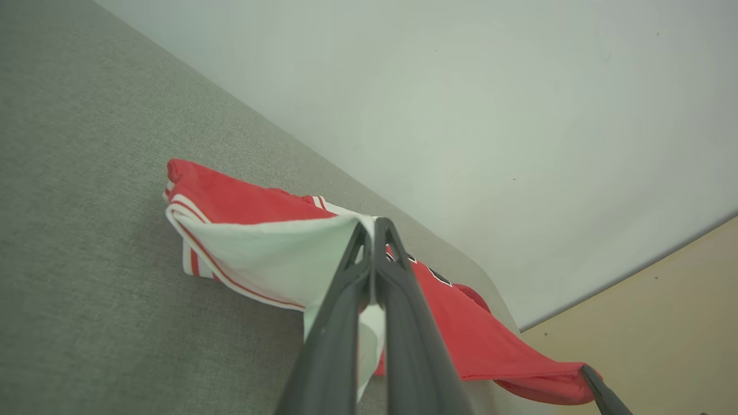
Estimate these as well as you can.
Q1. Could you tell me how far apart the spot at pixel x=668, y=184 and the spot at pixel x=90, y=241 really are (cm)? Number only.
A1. 129.9

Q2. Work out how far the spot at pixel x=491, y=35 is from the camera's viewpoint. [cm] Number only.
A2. 52.3

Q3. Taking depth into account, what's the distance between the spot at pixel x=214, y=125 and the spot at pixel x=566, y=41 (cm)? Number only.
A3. 67.0

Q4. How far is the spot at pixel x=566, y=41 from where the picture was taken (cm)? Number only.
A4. 53.8

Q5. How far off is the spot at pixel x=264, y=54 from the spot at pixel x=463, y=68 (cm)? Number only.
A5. 38.5

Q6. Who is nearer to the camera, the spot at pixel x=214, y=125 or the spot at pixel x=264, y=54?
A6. spot at pixel x=214, y=125

